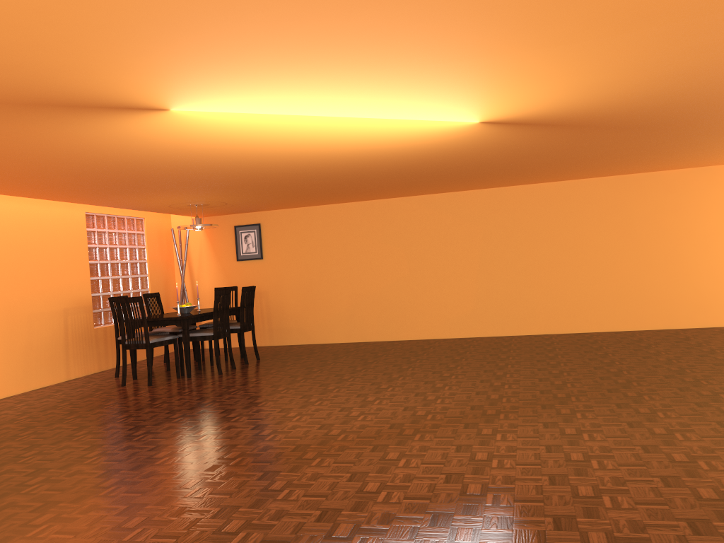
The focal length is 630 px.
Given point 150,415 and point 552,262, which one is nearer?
point 150,415

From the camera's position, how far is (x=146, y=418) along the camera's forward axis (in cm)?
423

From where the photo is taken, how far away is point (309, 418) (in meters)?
3.90

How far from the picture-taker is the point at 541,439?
10.2 feet

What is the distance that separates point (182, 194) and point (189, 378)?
172 centimetres

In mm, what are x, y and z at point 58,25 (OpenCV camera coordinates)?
(-922, -748, 1904)

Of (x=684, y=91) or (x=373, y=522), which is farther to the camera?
(x=684, y=91)

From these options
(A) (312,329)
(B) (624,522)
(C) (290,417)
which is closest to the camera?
(B) (624,522)

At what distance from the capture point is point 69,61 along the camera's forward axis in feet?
7.26

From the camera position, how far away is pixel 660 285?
6.81 meters

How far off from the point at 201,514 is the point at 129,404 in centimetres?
260

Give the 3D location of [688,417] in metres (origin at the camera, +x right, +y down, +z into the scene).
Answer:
(1.72, 0.77, 3.30)

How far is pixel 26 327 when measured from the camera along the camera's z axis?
19.0ft

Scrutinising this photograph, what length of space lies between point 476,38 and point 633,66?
36.5 inches

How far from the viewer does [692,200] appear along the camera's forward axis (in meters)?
6.71

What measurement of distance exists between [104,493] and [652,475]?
2320 mm

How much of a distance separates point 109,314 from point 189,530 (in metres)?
5.18

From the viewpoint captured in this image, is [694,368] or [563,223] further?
[563,223]

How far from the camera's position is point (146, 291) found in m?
7.67

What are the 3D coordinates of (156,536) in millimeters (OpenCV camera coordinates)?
(-738, 955, 2254)

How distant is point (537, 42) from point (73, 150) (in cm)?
268

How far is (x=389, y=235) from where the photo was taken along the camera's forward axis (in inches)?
297

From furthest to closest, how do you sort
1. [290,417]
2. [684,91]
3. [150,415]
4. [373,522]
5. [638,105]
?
[150,415], [290,417], [638,105], [684,91], [373,522]
